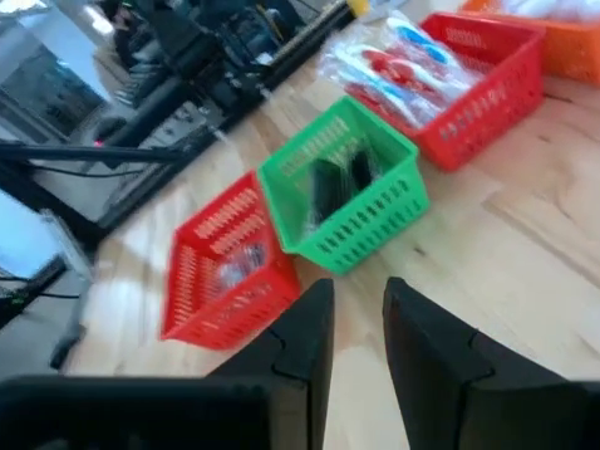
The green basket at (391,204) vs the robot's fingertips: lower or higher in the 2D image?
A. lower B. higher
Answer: B. higher
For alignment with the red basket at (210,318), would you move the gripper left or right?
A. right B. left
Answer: B. left
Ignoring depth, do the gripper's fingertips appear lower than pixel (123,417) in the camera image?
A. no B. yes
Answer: A. no
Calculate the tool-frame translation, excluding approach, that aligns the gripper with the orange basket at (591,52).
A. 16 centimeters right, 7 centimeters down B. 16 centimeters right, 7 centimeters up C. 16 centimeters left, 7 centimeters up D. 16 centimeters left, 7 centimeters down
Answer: B. 16 centimeters right, 7 centimeters up
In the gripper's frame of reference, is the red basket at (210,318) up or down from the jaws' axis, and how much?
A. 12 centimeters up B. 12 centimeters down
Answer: B. 12 centimeters down
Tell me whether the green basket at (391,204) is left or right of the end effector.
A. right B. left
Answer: A. right
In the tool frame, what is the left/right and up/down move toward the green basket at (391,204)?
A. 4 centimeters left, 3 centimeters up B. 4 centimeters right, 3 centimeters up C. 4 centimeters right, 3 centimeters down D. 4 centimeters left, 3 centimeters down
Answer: C. 4 centimeters right, 3 centimeters down
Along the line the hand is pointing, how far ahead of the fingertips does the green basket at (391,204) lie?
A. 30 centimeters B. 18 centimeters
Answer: B. 18 centimeters
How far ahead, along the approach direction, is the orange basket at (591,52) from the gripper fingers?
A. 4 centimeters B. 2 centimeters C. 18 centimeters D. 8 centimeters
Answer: C. 18 centimeters
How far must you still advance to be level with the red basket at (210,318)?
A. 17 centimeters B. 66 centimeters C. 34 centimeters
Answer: A. 17 centimeters
